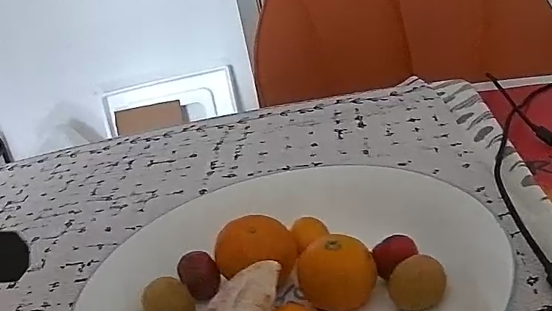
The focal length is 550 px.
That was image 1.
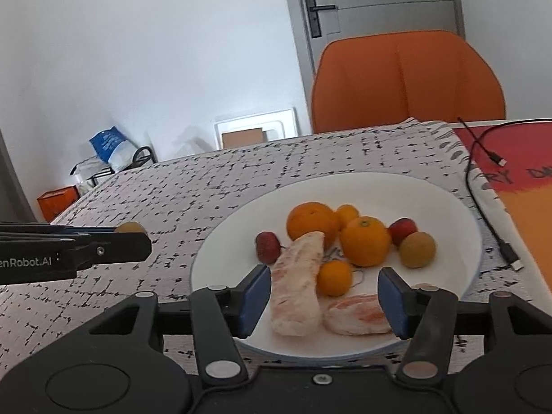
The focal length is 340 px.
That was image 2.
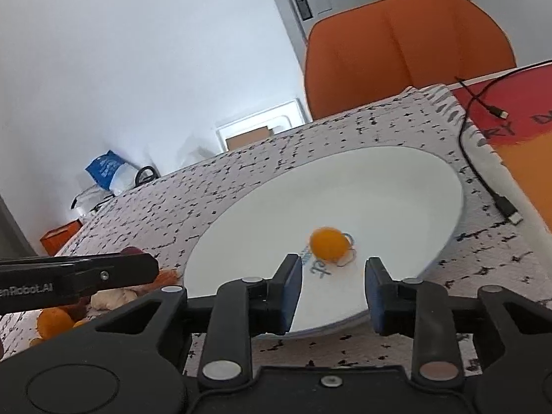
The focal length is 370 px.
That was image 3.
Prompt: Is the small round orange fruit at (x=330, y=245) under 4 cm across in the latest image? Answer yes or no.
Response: Yes

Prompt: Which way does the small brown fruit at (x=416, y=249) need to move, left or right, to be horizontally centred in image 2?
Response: left

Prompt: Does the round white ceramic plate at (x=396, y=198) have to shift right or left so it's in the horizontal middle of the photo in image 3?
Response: left

